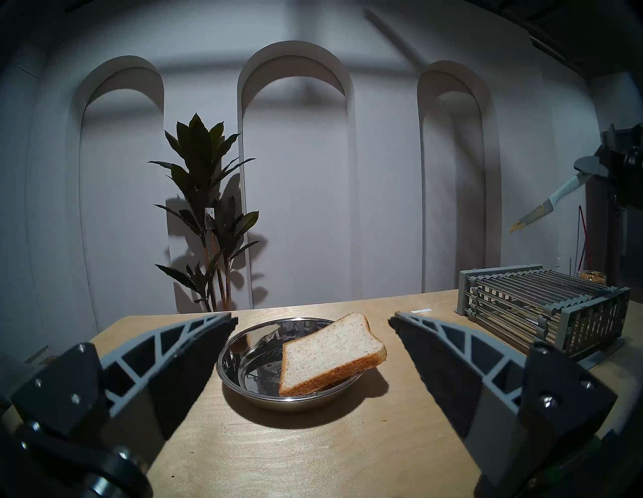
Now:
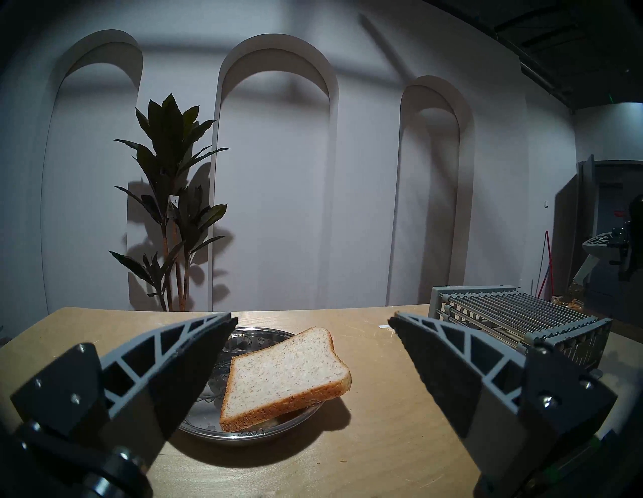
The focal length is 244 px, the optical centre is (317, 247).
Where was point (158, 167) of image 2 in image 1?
[192, 183]
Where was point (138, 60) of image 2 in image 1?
[157, 83]
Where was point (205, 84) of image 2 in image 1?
[225, 99]
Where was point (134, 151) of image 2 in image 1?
[168, 170]
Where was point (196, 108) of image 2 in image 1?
[221, 124]
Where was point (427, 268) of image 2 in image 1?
[462, 255]
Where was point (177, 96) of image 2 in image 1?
[202, 115]
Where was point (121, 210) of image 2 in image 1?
[162, 226]
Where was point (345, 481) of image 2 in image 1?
[386, 436]
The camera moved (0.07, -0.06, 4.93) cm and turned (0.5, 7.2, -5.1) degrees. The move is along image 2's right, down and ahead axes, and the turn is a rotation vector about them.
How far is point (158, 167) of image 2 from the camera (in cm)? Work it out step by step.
In image 1: (192, 183)
Lens distortion: too large to triangulate
Depth by eye ~ 117.1 cm
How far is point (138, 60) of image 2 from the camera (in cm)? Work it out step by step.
In image 1: (157, 83)
Lens distortion: too large to triangulate
Depth by eye ~ 135.9 cm
